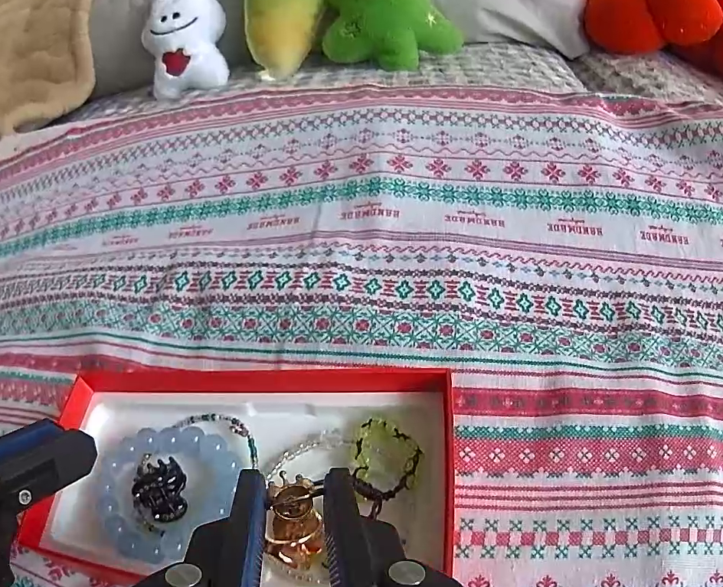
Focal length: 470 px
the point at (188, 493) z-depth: 0.172 meters
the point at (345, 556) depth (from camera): 0.077 meters
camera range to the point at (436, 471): 0.165 meters
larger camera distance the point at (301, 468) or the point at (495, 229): The point at (495, 229)
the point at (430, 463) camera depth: 0.168 meters
